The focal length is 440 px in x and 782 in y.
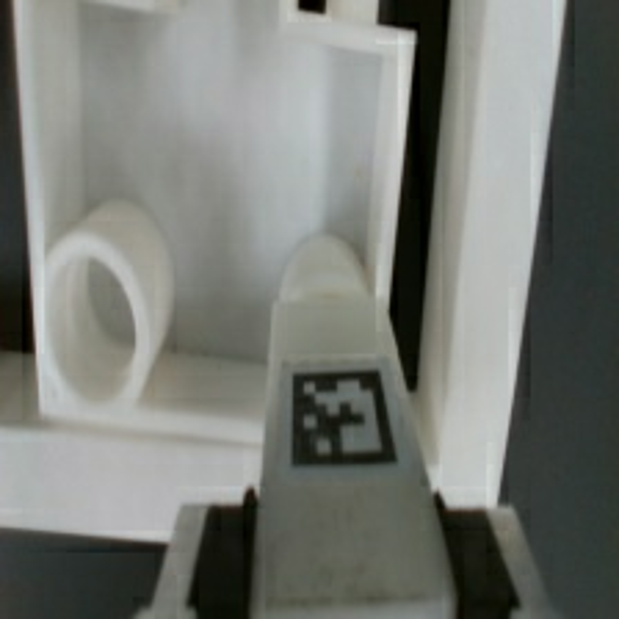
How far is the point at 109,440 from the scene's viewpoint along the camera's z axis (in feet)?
0.43

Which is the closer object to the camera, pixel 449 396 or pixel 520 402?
pixel 449 396

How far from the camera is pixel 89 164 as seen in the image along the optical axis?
142mm

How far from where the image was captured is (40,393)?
13.4cm

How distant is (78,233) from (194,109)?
0.04 m

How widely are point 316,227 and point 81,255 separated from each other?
72mm

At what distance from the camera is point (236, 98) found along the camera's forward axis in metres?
0.14

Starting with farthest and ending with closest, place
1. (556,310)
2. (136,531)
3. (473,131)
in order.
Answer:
(556,310)
(136,531)
(473,131)

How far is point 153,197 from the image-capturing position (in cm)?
14.5

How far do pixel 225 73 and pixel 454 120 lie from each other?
0.07 meters

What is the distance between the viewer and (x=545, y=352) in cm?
16.0

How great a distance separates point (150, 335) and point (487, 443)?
0.10 meters

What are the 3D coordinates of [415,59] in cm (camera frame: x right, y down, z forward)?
(3.2, -4.4, 13.9)

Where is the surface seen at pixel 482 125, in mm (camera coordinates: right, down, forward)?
(45, -27, 116)

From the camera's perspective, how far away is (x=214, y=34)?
0.14 metres

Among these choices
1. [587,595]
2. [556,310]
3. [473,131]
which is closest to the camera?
[473,131]

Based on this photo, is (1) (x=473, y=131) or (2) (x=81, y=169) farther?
(2) (x=81, y=169)

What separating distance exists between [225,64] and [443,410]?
9.1cm

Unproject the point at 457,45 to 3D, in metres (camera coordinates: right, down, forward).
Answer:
(0.042, -0.042, 0.127)

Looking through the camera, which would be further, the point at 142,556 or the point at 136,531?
the point at 142,556

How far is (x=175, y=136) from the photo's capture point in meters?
0.14

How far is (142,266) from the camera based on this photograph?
0.13m

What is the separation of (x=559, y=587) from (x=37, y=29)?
216 mm
